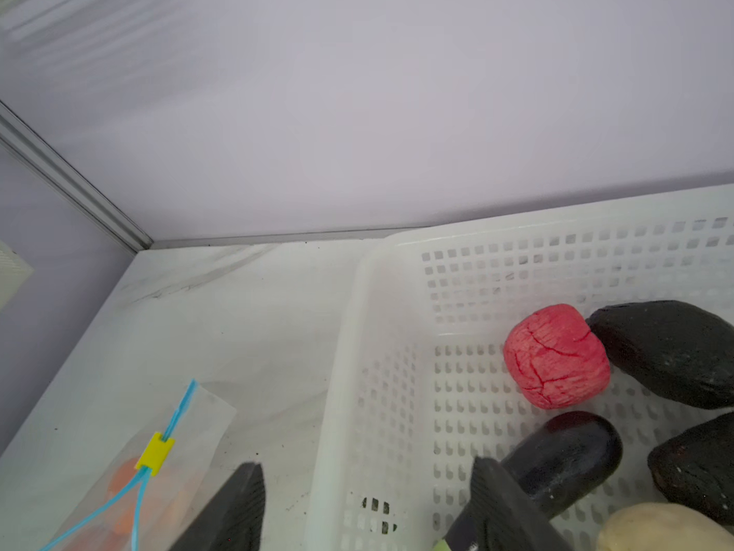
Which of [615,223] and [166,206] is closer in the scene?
[615,223]

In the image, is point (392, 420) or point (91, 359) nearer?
point (392, 420)

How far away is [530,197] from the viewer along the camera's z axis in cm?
37.9

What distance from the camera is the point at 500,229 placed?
0.855 ft

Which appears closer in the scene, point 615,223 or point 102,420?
point 615,223

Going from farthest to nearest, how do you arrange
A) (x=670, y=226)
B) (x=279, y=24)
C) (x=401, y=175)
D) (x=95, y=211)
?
(x=95, y=211) > (x=401, y=175) > (x=279, y=24) > (x=670, y=226)

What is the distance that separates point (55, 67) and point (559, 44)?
540mm

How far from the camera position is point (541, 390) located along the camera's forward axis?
237mm

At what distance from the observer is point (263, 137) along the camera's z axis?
0.41 m

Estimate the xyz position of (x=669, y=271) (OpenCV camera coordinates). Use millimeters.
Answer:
(219, -2, 254)

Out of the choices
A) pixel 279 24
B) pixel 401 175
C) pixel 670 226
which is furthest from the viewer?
pixel 401 175

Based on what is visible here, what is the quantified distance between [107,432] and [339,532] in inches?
14.95

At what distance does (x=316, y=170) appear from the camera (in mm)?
431

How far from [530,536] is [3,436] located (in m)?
0.71

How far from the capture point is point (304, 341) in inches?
15.53

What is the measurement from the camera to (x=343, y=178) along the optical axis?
1.407 ft

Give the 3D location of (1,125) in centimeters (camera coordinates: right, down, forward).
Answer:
(-50.3, -19.3, 47.4)

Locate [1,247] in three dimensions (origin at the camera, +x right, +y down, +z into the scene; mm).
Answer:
(-394, -28, 371)

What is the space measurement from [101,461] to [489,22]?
0.56 m

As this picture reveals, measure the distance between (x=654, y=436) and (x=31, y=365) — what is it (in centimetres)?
75.6

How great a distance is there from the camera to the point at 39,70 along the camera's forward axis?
0.42 meters

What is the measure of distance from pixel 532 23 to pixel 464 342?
24.5cm

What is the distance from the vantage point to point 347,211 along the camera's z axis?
1.548 ft
